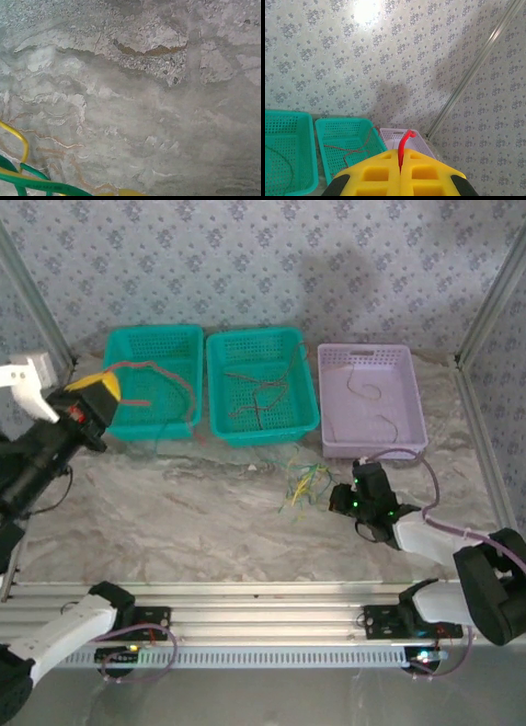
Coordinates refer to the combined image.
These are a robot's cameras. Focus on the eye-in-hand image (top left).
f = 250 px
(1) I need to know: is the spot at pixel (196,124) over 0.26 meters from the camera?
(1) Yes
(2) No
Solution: (2) No
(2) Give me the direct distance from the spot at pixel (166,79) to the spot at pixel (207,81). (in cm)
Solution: 1.9 centimeters
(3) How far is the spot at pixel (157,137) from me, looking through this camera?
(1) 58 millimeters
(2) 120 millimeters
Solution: (2) 120 millimeters
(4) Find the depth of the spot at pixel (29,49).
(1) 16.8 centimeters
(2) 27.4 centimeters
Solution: (1) 16.8 centimeters
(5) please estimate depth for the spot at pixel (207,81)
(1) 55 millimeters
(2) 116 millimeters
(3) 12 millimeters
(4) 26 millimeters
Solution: (2) 116 millimeters
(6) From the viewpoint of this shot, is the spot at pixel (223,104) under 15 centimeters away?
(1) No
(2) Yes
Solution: (2) Yes
